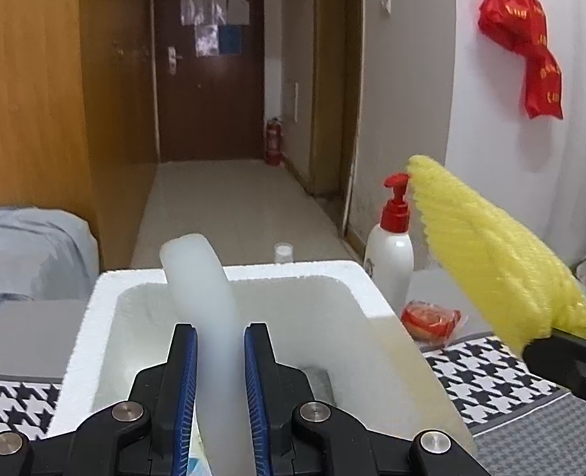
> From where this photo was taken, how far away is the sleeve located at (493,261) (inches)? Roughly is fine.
5 in.
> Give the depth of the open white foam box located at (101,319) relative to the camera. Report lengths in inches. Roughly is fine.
8 in.
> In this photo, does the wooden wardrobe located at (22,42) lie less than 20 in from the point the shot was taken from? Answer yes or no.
No.
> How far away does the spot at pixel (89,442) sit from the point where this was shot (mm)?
63 mm.
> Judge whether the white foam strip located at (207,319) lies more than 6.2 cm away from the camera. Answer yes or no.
Yes.
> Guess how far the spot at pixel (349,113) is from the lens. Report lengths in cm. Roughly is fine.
232 cm.
